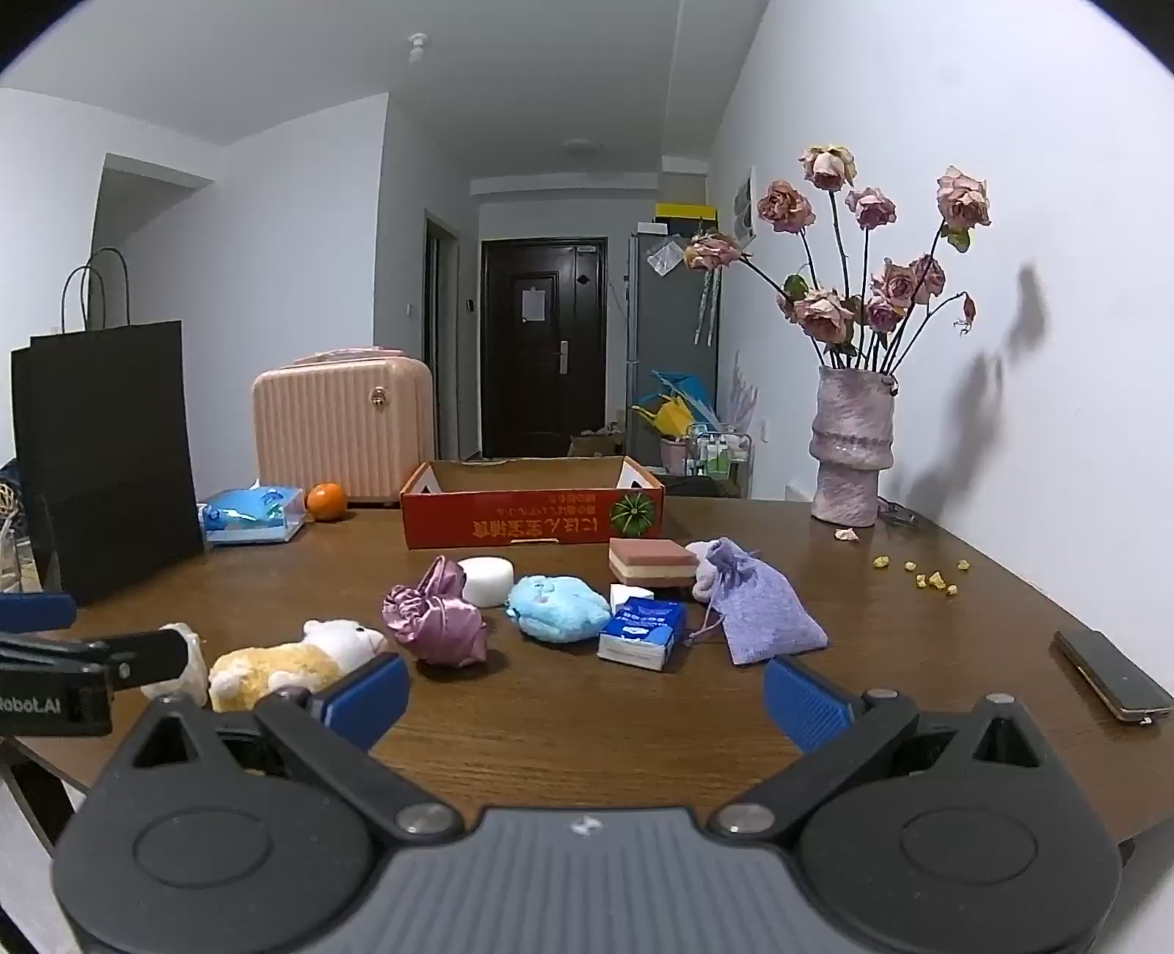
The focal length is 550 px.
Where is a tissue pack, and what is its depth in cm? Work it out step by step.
Pixel: (642, 632)
Opposite edges: (606, 625), (679, 640)
Size in the image = √((679 − 606)² + (640 − 625)²) = 75 px
Real size ≈ 5.9 cm
Distance from the camera = focal length × real size ÷ size in the image = 550 × 5.9 ÷ 75 = 43.3 cm
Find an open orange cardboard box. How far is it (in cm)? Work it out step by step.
Pixel: (532, 514)
Opposite edges: (400, 506), (664, 498)
Size in the image = √((664 − 400)² + (506 − 498)²) = 264 px
Real size ≈ 32.7 cm
Distance from the camera = focal length × real size ÷ size in the image = 550 × 32.7 ÷ 264 = 68.1 cm
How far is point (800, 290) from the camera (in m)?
0.644
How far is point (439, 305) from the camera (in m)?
4.039
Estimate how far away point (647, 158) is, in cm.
367.8
